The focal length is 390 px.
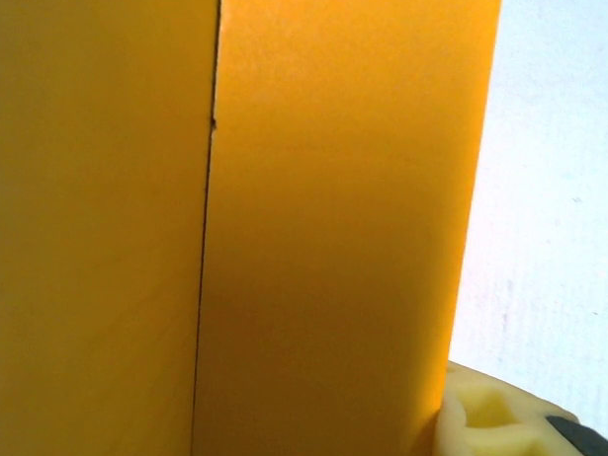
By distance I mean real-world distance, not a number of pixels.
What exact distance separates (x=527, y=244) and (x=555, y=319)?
4.0 centimetres

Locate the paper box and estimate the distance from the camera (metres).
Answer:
(286, 240), 0.062 metres

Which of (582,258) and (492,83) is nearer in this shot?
(582,258)

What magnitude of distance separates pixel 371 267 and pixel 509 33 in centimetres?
22.5

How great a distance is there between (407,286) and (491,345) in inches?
6.79

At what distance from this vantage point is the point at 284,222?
0.201 ft

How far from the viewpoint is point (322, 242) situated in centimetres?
6.2

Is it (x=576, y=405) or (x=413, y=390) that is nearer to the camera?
(x=413, y=390)

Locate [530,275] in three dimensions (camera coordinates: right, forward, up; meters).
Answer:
(0.118, 0.201, -0.025)

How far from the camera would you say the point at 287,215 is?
6.1 cm

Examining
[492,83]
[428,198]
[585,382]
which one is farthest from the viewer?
[492,83]

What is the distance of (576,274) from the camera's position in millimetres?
191

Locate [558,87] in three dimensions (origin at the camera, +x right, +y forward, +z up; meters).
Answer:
(0.136, 0.206, 0.075)

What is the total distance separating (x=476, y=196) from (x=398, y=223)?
0.584 ft

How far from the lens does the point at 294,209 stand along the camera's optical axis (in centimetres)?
6.1

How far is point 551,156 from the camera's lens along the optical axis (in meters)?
0.203

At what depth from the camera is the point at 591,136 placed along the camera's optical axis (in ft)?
0.644

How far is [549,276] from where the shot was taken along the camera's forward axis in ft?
0.645
